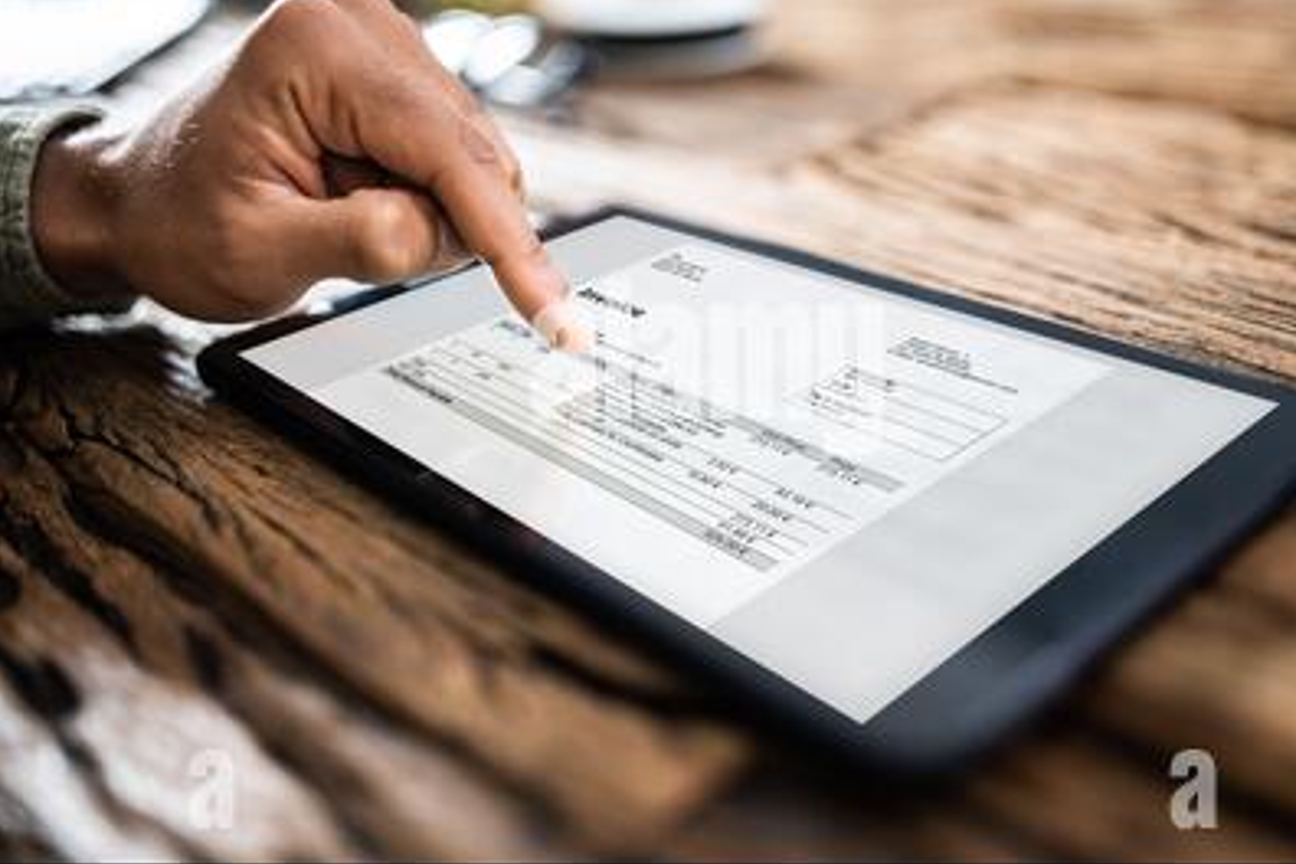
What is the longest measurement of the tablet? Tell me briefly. Around 0.235 m, longest side.
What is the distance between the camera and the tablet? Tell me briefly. 0.427 m.
